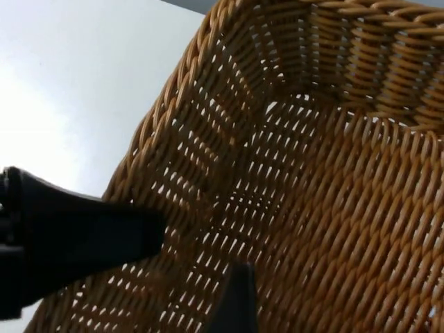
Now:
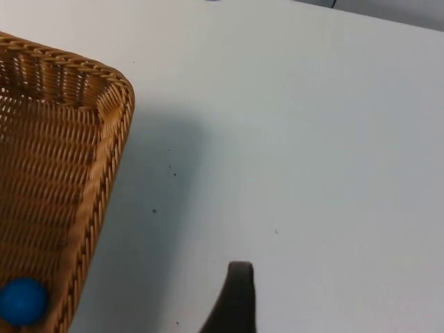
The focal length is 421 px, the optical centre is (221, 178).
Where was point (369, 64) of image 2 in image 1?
out of view
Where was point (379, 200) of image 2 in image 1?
out of view
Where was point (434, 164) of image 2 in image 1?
out of view
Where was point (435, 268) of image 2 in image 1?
out of view
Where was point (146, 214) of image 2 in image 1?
out of view
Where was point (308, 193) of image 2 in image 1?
out of view
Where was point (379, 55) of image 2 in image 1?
out of view
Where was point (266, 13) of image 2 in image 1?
out of view
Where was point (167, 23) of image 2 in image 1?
out of view
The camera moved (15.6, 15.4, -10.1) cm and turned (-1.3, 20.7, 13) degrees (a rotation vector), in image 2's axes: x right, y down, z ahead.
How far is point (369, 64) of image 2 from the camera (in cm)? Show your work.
Same point in image 1: out of view, so can't triangulate
Depth ≈ 56.2 cm
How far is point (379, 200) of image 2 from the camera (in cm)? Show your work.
Same point in image 1: out of view, so can't triangulate
Depth ≈ 49.8 cm
